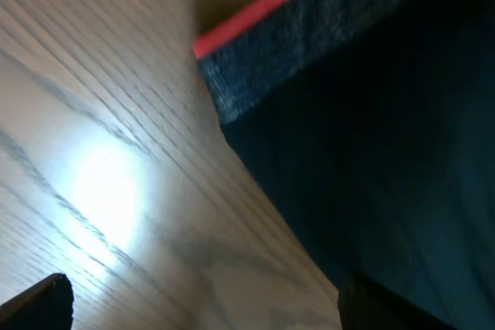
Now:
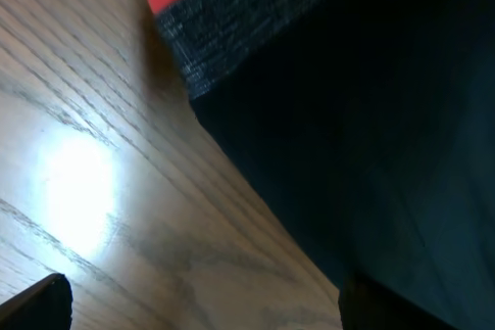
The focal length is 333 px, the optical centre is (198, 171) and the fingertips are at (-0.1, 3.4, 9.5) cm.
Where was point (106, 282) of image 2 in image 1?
[140, 273]
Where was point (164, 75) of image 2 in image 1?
[202, 103]
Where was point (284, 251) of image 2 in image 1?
[293, 257]
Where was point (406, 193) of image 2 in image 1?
[403, 211]
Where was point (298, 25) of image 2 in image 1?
[311, 68]
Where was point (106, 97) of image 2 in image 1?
[153, 119]
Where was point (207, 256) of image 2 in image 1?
[227, 257]
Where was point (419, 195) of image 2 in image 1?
[415, 214]
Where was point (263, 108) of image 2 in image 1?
[280, 133]
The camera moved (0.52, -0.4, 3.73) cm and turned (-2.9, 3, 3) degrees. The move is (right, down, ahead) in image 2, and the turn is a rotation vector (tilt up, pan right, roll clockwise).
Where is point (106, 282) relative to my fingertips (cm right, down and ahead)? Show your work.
In image 1: (140, 273)
Lens distortion: small
Without the rotation = (140, 273) rotated by (2.9, -3, -3) degrees = (128, 259)
Disparity in y = 259 − 282 = -23 px
Pixels from centre = 259 − 171 = 88 px
Depth = (focal length × move down − pixels from centre × move ahead) ÷ disparity = (333 × (-0.4) − 88 × 3.73) ÷ (-23) = (-133.2 − 328.24) ÷ (-23) = -461.44 ÷ (-23) = 20.1 cm
Right of the camera = (x − centre x) × depth ÷ focal length = (106 − 198) × 20.1 ÷ 333 = -5.6 cm
Down from the camera = (y − centre y) × depth ÷ focal length = (282 − 171) × 20.1 ÷ 333 = 6.7 cm
From the fingertips = (right, down, depth) − fingertips = (-5.6, 6.7, 20.1) − (-0.1, 3.4, 9.5) = (-5.5, 3.3, 10.6) cm
Between the fingers? no
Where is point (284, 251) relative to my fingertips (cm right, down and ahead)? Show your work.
In image 1: (293, 257)
Lens distortion: small
Without the rotation = (293, 257) rotated by (2.9, -3, -3) degrees = (277, 234)
Disparity in y = 234 − 251 = -17 px
Pixels from centre = 234 − 171 = 63 px
Depth = (focal length × move down − pixels from centre × move ahead) ÷ disparity = (333 × (-0.4) − 63 × 3.73) ÷ (-17) = (-133.2 − 234.99) ÷ (-17) = -368.19 ÷ (-17) = 21.7 cm
Right of the camera = (x − centre x) × depth ÷ focal length = (284 − 198) × 21.7 ÷ 333 = 5.6 cm
Down from the camera = (y − centre y) × depth ÷ focal length = (251 − 171) × 21.7 ÷ 333 = 5.2 cm
From the fingertips = (right, down, depth) − fingertips = (5.6, 5.2, 21.7) − (-0.1, 3.4, 9.5) = (5.7, 1.8, 12.2) cm
Between the fingers? no
